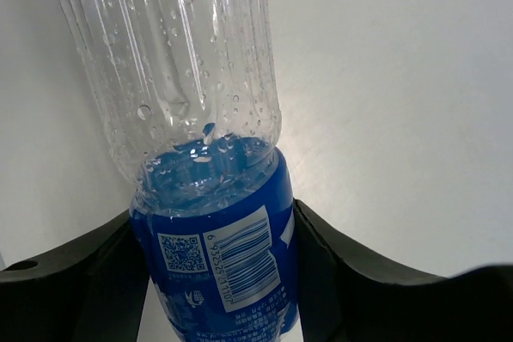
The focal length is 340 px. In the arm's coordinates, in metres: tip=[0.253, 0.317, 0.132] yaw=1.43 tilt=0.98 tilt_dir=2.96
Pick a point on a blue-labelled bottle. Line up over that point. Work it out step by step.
Blue-labelled bottle: pixel (217, 277)
Going straight down, the gripper lands at: (221, 204)
Gap right in the image: about -0.003 m
Gap up in the image: about -0.020 m
Image right, in the arm's axes = (cos(yaw), sin(yaw)) = (cos(1.43), sin(1.43)) = (0.140, 0.990)
Image up, in the arm's axes = (-sin(yaw), cos(yaw)) = (-0.990, 0.140)
Move = gap right * image right + gap up * image up = -0.003 * (0.140, 0.990) + (-0.020) * (-0.990, 0.140) = (0.019, -0.006) m
Goal = tip + move = (0.253, 0.317) + (0.019, -0.006) = (0.272, 0.311) m
Distance to move = sqrt(0.019^2 + (-0.006)^2) = 0.01992 m
Already lined up (within 0.02 m)? 0.01992 < 0.02, so yes
